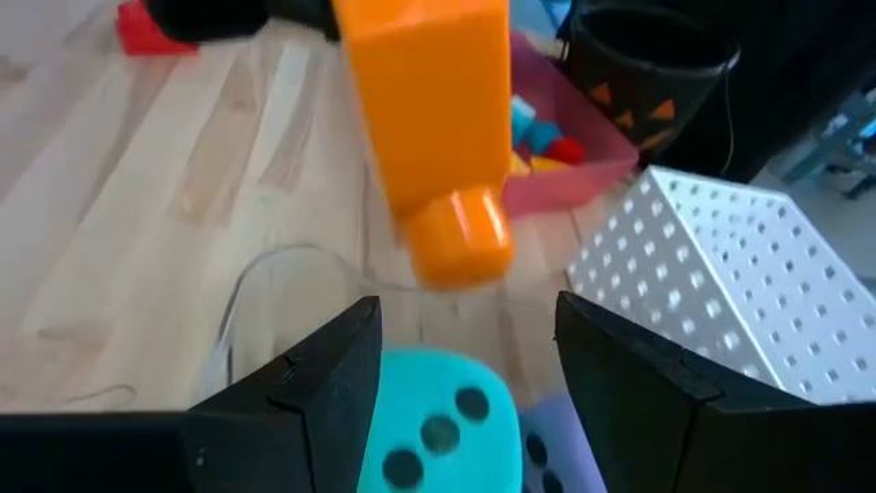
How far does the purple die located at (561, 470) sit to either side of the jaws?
4.8cm to the right
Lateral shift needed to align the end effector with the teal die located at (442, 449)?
0.8cm to the left
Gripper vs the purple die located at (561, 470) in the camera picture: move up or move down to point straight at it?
Down
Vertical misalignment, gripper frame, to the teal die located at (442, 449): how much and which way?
9.1cm down
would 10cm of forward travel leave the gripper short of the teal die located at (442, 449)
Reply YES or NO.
NO
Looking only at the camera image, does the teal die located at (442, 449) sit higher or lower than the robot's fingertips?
Lower
